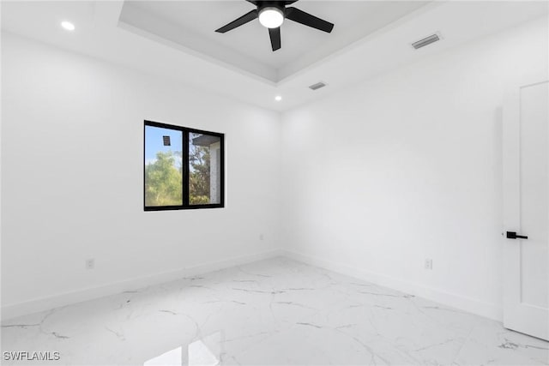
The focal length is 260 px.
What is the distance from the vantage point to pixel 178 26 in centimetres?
289

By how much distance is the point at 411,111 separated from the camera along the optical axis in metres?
3.11

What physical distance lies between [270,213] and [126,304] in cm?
253

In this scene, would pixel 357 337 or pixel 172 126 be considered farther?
pixel 172 126

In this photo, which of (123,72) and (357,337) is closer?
(357,337)

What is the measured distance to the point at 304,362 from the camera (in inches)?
74.0

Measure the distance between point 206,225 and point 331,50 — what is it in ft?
9.38

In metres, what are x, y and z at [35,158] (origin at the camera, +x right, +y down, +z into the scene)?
(-2.37, -0.25, 2.63)

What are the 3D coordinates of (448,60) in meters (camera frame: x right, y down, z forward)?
(1.84, -1.30, 2.81)

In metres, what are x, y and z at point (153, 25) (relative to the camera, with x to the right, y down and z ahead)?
(-1.24, -1.63, 2.73)

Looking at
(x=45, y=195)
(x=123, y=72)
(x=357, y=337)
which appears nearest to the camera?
(x=357, y=337)

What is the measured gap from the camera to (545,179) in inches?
85.4

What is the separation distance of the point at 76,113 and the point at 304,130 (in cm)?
307

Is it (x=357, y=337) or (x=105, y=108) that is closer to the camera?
(x=357, y=337)

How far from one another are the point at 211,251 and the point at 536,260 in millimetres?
3572

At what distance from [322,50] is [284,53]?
0.51 meters

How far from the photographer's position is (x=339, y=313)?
2594mm

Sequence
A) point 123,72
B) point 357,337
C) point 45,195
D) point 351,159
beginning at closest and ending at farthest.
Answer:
point 357,337 < point 45,195 < point 123,72 < point 351,159

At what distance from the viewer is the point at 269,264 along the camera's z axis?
424cm

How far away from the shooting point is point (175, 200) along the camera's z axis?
3699mm

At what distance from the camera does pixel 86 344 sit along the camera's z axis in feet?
6.79

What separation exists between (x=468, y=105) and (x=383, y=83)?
1.04 metres

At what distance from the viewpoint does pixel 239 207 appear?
427 centimetres
